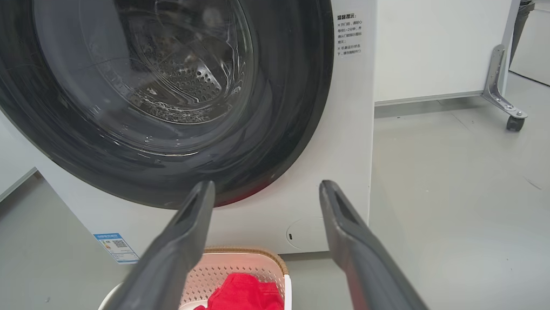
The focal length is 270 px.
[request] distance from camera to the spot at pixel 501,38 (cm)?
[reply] 90.1 cm.
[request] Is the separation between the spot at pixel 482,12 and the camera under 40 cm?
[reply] No.
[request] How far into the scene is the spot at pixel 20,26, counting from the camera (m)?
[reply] 0.353 m.
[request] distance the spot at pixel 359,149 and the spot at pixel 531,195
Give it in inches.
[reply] 21.7 in.
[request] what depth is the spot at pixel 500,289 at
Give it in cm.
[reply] 46.0 cm.
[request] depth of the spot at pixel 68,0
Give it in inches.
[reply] 14.1 in.
